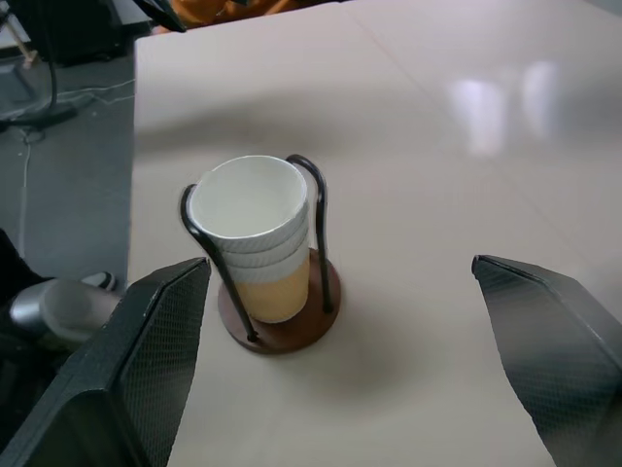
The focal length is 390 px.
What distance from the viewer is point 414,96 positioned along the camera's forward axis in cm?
50.0

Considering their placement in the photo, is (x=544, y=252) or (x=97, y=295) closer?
(x=544, y=252)

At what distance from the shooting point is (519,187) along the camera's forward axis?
383 mm

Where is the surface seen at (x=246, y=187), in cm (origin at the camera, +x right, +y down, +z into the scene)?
(-3.9, -3.1, 24.4)

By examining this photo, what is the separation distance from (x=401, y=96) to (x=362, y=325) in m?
0.332

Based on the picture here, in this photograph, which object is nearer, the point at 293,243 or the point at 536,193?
the point at 293,243

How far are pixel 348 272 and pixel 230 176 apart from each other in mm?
141

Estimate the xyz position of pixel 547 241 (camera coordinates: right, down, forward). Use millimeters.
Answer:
(212, 5, 340)

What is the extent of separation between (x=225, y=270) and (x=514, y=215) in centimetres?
27.7

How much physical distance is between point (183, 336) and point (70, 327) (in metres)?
0.459

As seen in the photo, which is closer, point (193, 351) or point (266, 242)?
point (193, 351)

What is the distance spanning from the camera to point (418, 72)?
542 millimetres

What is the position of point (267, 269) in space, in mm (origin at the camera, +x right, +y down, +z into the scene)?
(-25, 20, 238)

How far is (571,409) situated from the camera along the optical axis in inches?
2.66

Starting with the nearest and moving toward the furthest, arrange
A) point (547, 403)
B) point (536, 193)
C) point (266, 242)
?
point (547, 403)
point (266, 242)
point (536, 193)

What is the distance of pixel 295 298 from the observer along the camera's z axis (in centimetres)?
28.9

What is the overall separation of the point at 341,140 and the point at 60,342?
404mm

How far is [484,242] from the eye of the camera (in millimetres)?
344

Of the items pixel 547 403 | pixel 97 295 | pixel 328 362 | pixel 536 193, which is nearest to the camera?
pixel 547 403

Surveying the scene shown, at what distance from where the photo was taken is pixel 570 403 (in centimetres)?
6.8

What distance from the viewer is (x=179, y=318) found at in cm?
8.1

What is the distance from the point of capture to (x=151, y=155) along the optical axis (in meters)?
0.472
